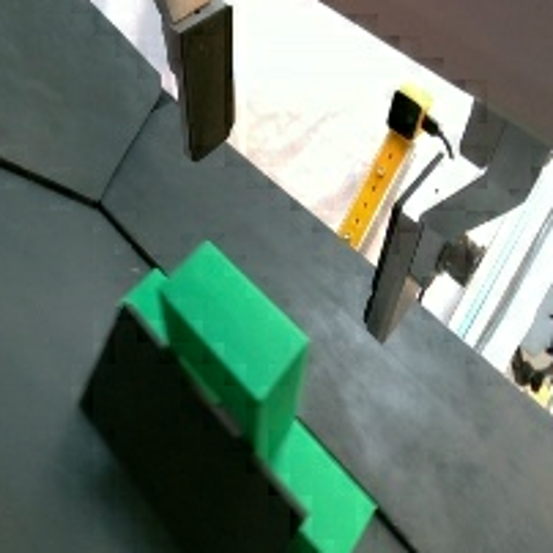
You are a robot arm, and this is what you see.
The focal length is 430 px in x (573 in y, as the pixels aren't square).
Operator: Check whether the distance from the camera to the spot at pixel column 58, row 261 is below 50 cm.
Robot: yes
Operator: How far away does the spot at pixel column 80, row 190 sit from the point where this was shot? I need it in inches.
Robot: Depth: 19.9 in.
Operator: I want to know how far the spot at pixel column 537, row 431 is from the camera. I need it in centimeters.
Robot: Estimated at 43.5 cm.
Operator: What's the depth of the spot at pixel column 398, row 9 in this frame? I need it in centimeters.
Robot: Close to 7.0 cm.
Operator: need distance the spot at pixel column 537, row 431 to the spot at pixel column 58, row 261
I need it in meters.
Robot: I'd say 0.468 m.
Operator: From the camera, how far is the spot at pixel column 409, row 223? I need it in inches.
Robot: The camera is 4.2 in from the spot at pixel column 409, row 223.
